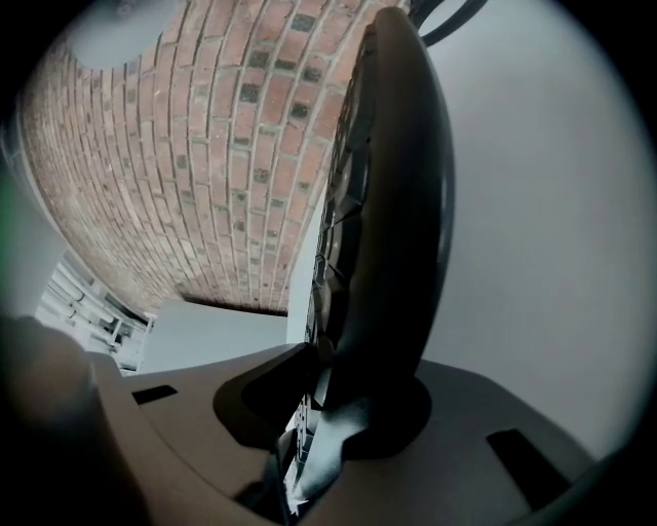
Seen from the camera, of the surface at (190, 310) and the surface at (235, 191) the further one is the surface at (190, 310).
The distance from the camera to the surface at (191, 310) comes out to 77 centimetres.
The depth at the surface at (202, 248) is 56 centimetres.
The difference in camera distance, the surface at (260, 326) minus the surface at (233, 220), is 41 centimetres.
